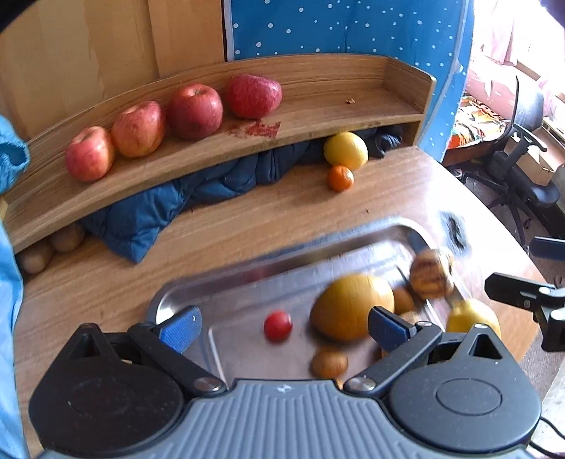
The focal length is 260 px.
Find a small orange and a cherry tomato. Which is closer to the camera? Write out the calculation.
Small orange: pixel (340, 177), depth ≈ 31.3 cm
Cherry tomato: pixel (277, 327), depth ≈ 20.9 cm
Comparison: 20.9 < 31.3
Answer: cherry tomato
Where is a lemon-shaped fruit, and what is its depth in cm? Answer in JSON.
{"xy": [344, 149], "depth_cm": 32.0}
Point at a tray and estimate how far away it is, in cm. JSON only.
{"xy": [236, 297], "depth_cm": 23.9}
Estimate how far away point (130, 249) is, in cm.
25.7
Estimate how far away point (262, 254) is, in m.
0.25
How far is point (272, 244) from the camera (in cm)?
27.9
